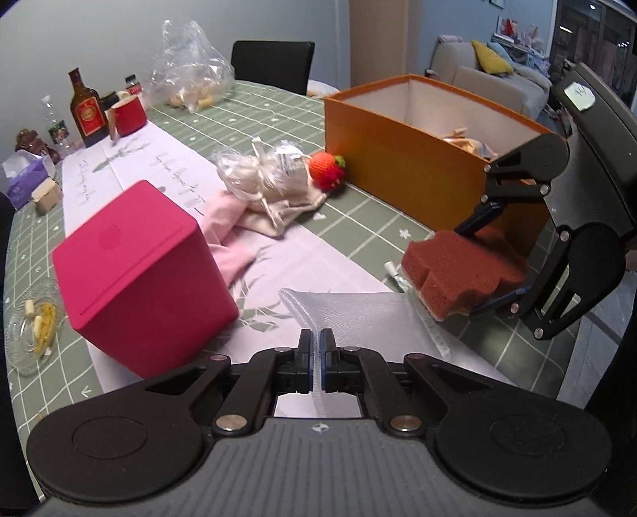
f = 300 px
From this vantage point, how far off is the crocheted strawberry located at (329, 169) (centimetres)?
36.2cm.
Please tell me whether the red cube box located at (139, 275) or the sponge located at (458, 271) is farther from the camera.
The sponge.
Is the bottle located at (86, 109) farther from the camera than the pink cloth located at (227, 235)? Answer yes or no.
Yes.
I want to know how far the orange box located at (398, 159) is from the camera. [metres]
0.312m.
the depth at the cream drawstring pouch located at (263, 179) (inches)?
13.0in.
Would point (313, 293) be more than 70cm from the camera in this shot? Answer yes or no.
No.
